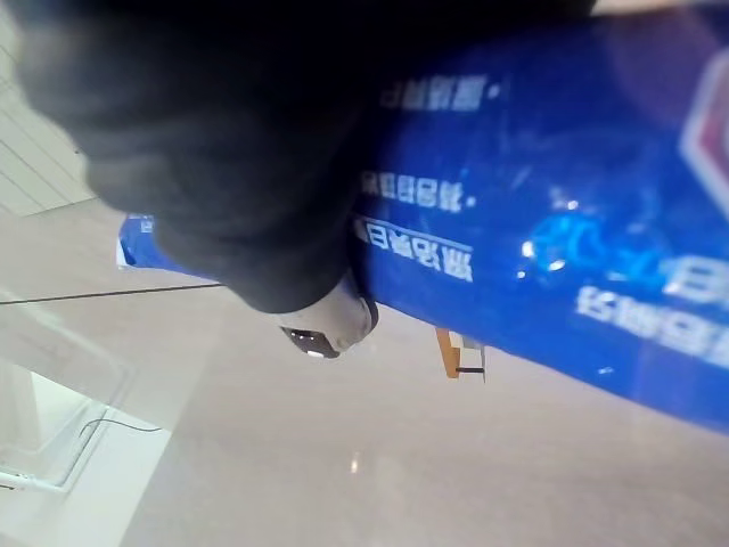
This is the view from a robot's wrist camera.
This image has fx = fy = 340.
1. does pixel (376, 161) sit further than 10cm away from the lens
No.
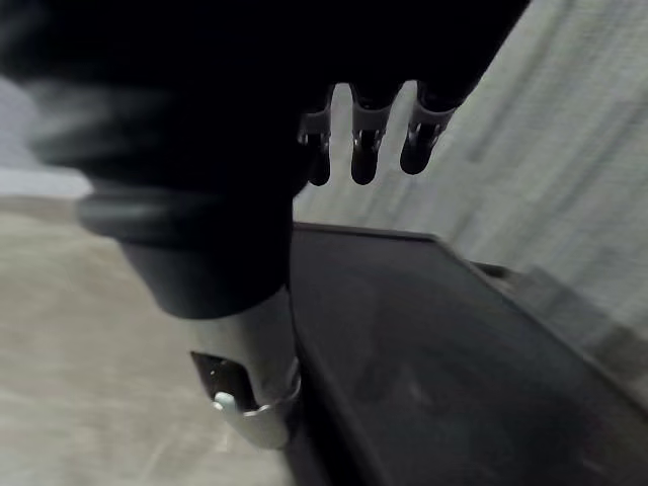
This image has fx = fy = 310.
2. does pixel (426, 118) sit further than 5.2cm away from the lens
Yes.
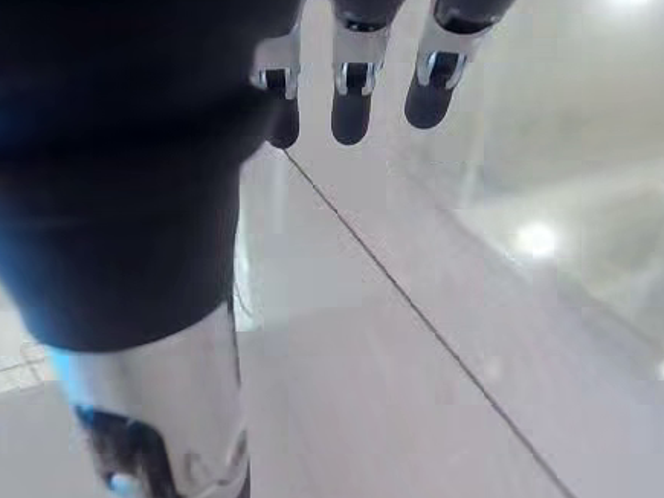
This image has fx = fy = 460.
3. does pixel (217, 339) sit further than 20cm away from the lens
No.
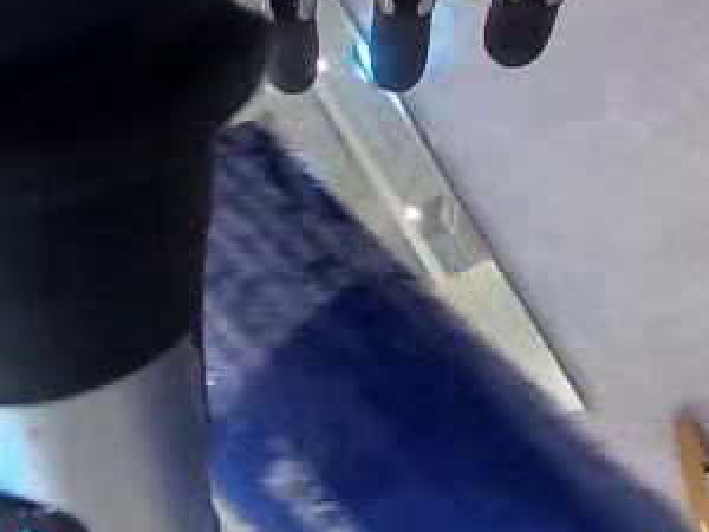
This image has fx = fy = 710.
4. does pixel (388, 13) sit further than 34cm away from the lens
No.
